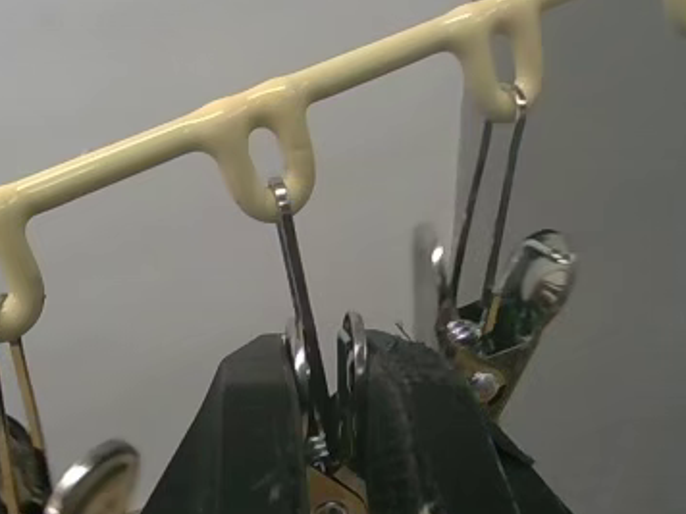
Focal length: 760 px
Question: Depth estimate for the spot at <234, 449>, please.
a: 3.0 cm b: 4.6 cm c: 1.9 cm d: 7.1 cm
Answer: d: 7.1 cm

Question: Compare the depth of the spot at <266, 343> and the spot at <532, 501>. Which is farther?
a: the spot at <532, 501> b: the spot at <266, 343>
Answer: b: the spot at <266, 343>

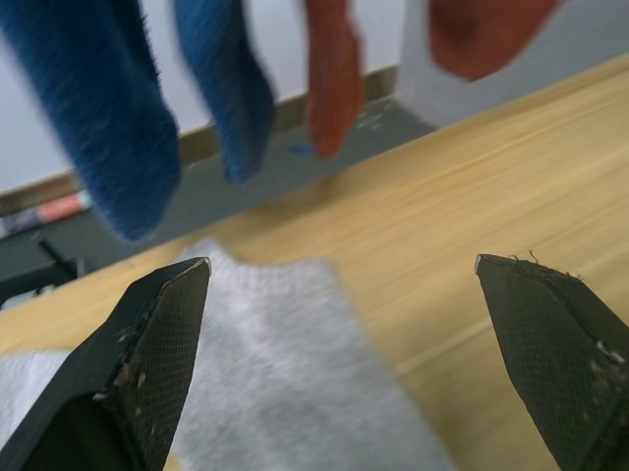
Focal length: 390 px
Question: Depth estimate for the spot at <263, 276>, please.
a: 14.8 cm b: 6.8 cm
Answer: a: 14.8 cm

